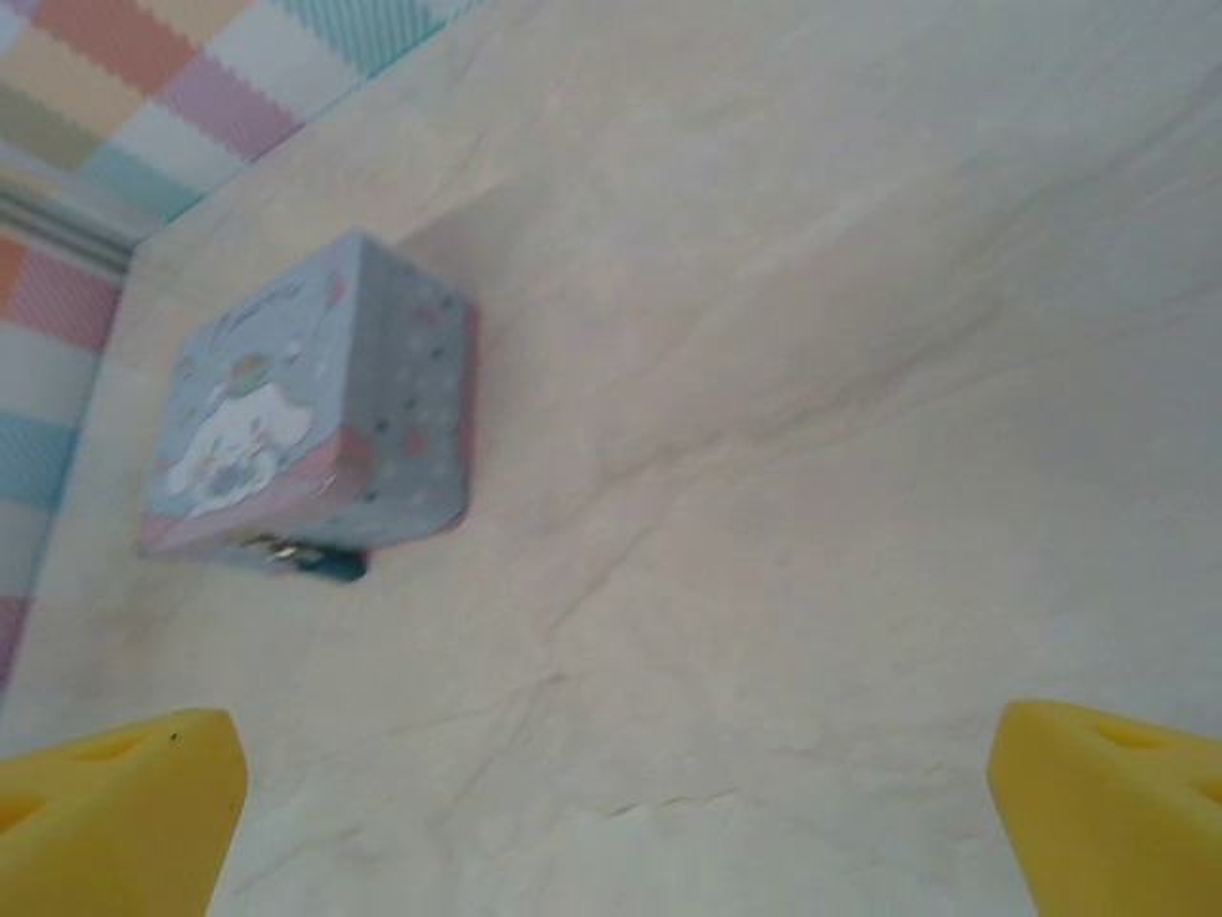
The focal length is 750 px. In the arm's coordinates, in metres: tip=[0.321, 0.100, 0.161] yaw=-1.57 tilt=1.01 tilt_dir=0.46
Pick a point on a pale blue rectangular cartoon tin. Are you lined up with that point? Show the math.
Pale blue rectangular cartoon tin: pixel (316, 438)
Where the gripper would land if lowered vertically: (929, 760)
Error right in the picture ≈ -0.201 m
Error up in the picture ≈ 0.126 m
Picture right, in the arm's axes = (cos(yaw), sin(yaw)) = (cos(-1.57), sin(-1.57)) = (0.001, -1.000)
Picture up, in the arm's axes = (-sin(yaw), cos(yaw)) = (1.000, 0.001)
Move = error right · picture right + error up · picture up = -0.201 · (0.001, -1.000) + 0.126 · (1.000, 0.001) = (0.126, 0.201) m
New position = tip + move = (0.321, 0.100) + (0.126, 0.201) = (0.447, 0.301) m
Distance to move = √(0.126² + 0.201²) = 0.237 m
Lined up (within 0.02 m)? 0.237 ≥ 0.02, so no
